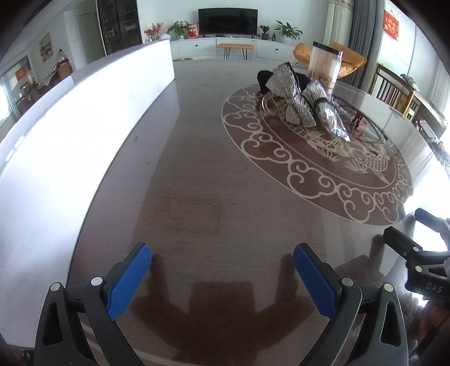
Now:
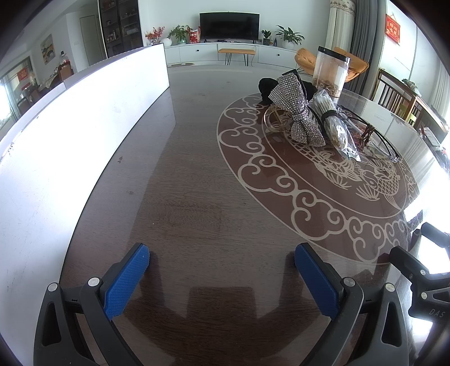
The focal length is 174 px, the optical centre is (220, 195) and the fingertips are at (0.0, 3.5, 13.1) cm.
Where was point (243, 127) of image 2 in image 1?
[244, 111]
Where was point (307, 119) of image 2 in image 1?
[299, 103]
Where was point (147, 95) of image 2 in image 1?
[155, 86]
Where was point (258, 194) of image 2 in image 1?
[258, 161]
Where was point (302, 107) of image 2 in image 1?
[294, 93]
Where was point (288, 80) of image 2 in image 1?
[282, 71]
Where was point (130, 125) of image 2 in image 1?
[142, 112]
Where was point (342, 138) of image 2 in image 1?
[331, 120]
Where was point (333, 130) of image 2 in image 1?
[323, 113]
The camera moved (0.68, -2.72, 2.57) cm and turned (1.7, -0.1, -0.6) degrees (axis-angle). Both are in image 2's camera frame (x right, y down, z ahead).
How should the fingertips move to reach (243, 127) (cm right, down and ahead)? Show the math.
Match in image 1: (244, 111)
Lens distortion: small
Without the rotation = (244, 111) rotated by (-1.7, 0.1, 0.6) degrees = (245, 118)
Parallax in y = 118 - 127 = -9 px, too small to triangulate
Depth by eye: about 20.2 cm
Right of the camera: about 2.8 cm
Down from the camera: about -8.4 cm
From the fingertips = (right, down, depth) - fingertips = (2.8, -8.4, 20.2) - (0.0, 3.5, 13.1) = (2.8, -11.9, 7.1) cm
Between the fingers? no
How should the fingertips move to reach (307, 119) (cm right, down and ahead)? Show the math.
Match in image 1: (299, 103)
Lens distortion: too large to triangulate
Depth by eye: about 15.2 cm
Right of the camera: about 9.0 cm
Down from the camera: about -7.9 cm
From the fingertips = (right, down, depth) - fingertips = (9.0, -7.9, 15.2) - (0.0, 3.5, 13.1) = (9.0, -11.4, 2.1) cm
Between the fingers? no
